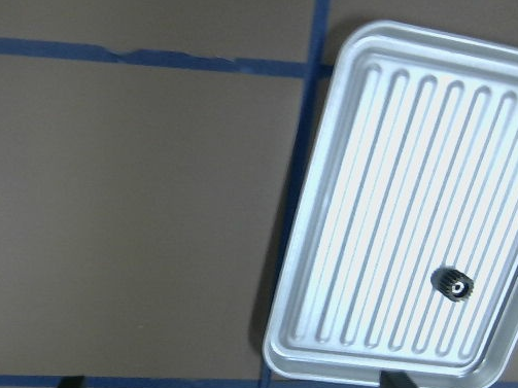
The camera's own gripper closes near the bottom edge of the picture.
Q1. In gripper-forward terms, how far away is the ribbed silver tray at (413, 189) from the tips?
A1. 0.186 meters

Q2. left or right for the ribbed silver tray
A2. right

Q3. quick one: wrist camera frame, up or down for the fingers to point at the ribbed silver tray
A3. up

